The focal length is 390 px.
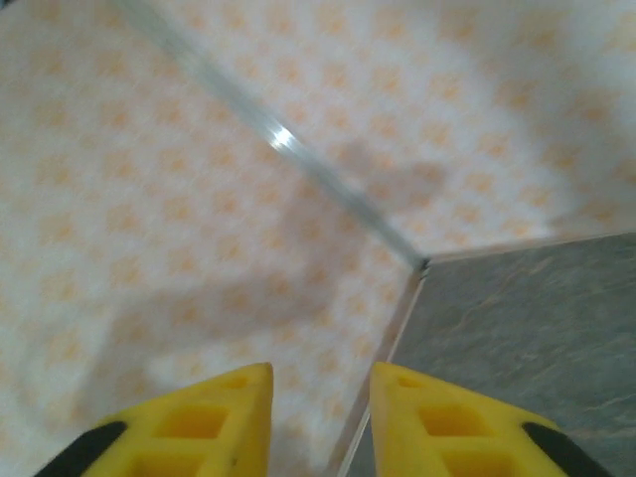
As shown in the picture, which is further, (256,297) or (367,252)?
(367,252)

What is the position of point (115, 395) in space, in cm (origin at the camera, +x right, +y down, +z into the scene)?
(-33.4, 25.8, 62.3)

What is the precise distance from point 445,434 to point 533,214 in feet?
2.324

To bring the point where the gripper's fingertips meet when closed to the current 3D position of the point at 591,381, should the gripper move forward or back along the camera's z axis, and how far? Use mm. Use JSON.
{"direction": "forward", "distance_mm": 404}

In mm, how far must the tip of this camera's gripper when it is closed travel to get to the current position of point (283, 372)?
726

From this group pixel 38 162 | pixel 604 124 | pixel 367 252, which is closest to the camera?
pixel 604 124

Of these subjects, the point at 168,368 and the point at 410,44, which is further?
the point at 168,368

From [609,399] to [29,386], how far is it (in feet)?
2.593

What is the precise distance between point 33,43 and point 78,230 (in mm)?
320

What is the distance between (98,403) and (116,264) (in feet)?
0.727

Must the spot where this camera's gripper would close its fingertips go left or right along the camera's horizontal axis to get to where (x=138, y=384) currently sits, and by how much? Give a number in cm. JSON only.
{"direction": "left", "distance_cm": 30.6}

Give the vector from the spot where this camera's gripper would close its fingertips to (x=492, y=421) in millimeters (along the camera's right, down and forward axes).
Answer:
(28, -4, -29)

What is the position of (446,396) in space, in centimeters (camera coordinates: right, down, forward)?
(2.3, 3.0, 7.2)

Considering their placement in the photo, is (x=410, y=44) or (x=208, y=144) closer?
(x=410, y=44)

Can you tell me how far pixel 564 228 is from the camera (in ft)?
2.196

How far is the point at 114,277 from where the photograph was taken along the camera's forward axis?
0.648 metres

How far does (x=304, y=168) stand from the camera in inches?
33.95

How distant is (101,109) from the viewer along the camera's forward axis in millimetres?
677

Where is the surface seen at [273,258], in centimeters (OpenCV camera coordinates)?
(-9.9, 4.9, 80.2)

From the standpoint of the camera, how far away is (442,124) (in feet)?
2.061

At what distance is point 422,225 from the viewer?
876 mm

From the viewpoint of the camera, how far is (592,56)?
1.463 feet

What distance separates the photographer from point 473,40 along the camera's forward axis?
1.630ft

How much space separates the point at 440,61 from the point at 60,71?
0.622 meters

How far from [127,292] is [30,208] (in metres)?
0.196

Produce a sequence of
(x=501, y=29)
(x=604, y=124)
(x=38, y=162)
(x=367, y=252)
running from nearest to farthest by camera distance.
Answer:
1. (x=501, y=29)
2. (x=604, y=124)
3. (x=38, y=162)
4. (x=367, y=252)

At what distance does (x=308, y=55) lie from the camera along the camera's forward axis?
64.4 cm
